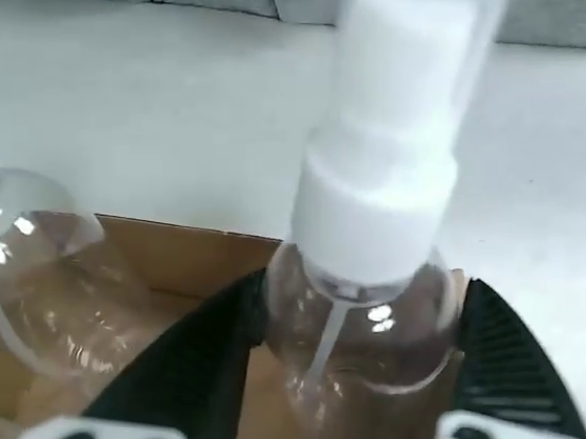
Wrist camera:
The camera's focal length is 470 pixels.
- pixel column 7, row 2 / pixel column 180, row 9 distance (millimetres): 136
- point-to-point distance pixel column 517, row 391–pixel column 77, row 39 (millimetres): 337
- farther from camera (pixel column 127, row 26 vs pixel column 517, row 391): pixel column 127, row 26
